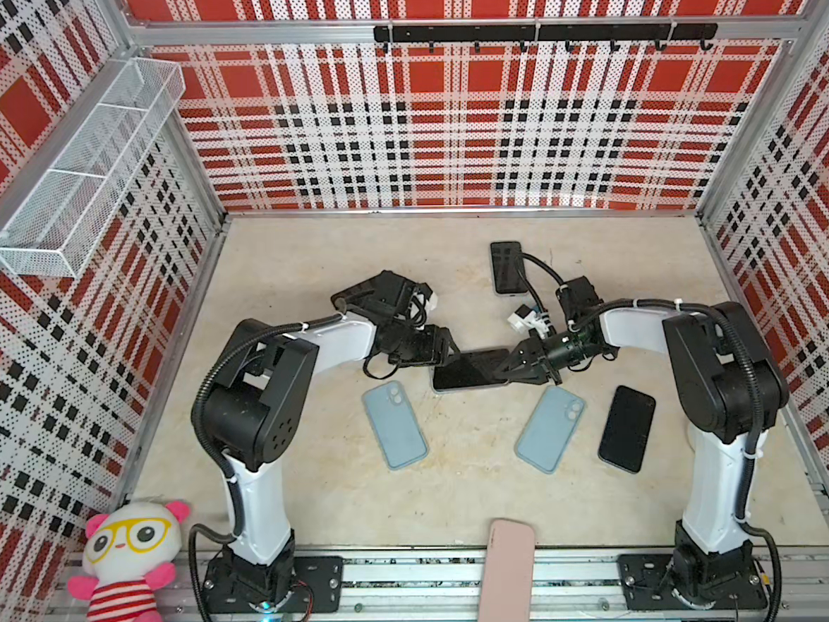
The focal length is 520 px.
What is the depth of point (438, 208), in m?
1.282
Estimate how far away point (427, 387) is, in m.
0.955
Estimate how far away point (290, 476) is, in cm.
85.3
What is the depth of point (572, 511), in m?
0.821
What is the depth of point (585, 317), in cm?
78.9
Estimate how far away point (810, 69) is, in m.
0.933
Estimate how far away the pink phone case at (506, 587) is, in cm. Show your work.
Real size ≈ 7.6 cm
Edges: (479, 585), (533, 589)
Size in pixels = √((533 − 479)² + (589 − 585)²) = 54 px
Depth = focal length × real size ÷ size in pixels = 520 × 7.6 ÷ 54 = 73.2 cm
